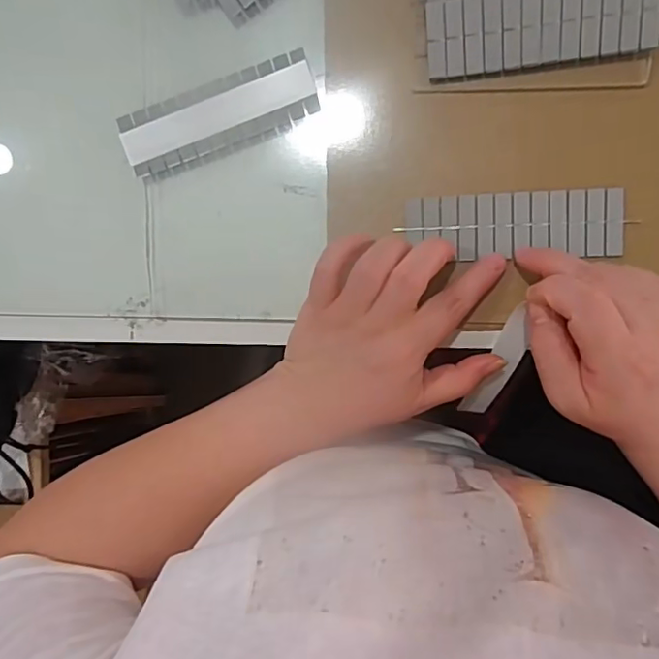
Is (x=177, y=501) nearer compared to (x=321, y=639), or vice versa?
(x=321, y=639)

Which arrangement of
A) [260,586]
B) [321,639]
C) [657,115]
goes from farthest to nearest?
[657,115], [260,586], [321,639]

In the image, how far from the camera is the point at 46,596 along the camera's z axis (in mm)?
277

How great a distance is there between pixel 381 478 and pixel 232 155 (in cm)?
22.0

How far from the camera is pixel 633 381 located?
0.27 m

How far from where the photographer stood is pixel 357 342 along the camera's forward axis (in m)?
0.32

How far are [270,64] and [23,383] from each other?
473 millimetres

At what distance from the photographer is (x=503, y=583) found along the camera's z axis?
24.6 centimetres

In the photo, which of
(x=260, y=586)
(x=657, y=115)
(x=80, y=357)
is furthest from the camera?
(x=80, y=357)

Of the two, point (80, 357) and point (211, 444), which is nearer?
point (211, 444)

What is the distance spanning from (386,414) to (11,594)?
0.712 feet

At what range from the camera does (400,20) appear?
0.33 meters

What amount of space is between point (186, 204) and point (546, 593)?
0.30 meters

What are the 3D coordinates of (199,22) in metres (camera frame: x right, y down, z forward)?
(-0.082, -0.192, 0.347)

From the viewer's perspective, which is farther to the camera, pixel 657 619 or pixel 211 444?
pixel 211 444

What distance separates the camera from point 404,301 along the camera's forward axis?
0.30 m

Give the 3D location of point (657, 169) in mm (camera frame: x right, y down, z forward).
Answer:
(191, -93, 322)

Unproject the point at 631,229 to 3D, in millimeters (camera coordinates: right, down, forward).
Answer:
(178, -59, 325)

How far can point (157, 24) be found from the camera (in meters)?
0.35

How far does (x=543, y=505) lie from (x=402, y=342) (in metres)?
0.11

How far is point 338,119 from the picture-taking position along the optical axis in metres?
0.34

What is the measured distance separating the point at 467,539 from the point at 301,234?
0.20m

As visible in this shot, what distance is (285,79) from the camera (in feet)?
1.11
